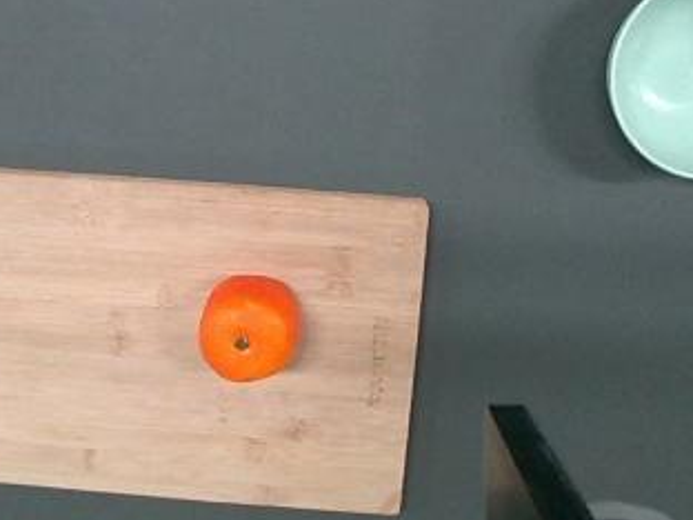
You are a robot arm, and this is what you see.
[request] Is it false that the wooden cutting board at pixel (89, 274) sits right of the photo's centre?
[reply] yes
[request] A case fits the orange at pixel (252, 312) snugly. Would there be room to spare if the wooden cutting board at pixel (89, 274) were put in it instead?
[reply] no
